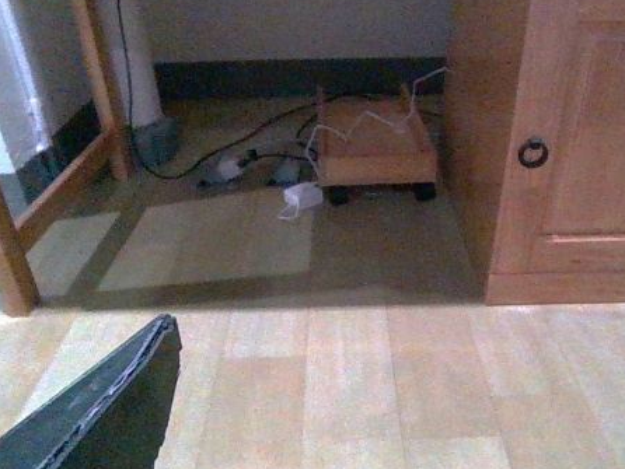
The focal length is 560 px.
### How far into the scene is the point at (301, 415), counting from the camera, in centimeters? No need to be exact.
76 centimeters

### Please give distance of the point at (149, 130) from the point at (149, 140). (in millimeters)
24 millimeters

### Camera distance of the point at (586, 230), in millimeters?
855 millimeters

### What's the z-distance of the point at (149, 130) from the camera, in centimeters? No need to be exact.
137 centimeters

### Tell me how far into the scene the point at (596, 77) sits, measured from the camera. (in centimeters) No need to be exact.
72 centimeters

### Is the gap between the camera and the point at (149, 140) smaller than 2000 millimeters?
Yes

